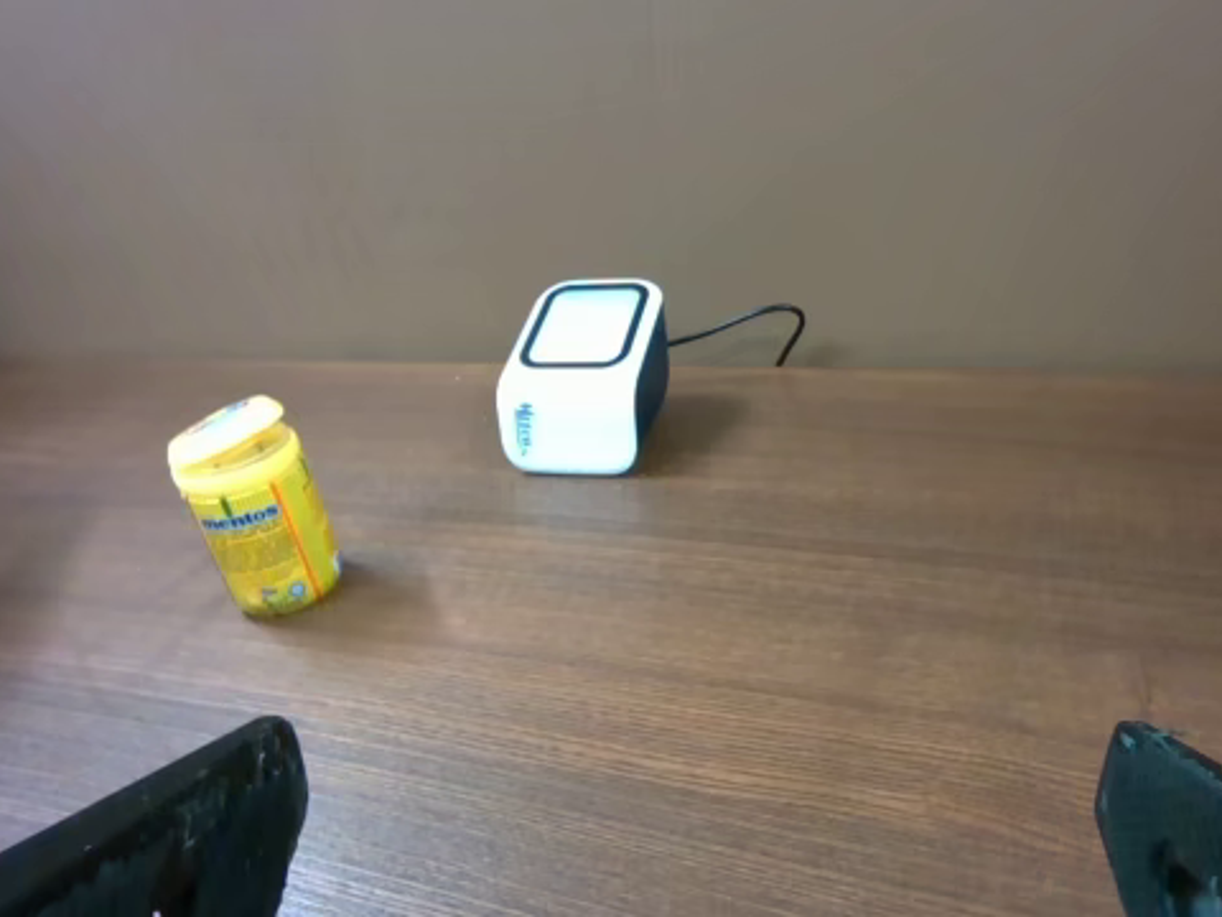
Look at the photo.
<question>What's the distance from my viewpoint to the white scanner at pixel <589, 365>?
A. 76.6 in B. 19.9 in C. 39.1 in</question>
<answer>B</answer>
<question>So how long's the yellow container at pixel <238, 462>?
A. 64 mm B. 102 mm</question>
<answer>B</answer>
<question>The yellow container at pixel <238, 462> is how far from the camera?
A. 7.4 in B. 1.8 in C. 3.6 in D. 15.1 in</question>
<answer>D</answer>
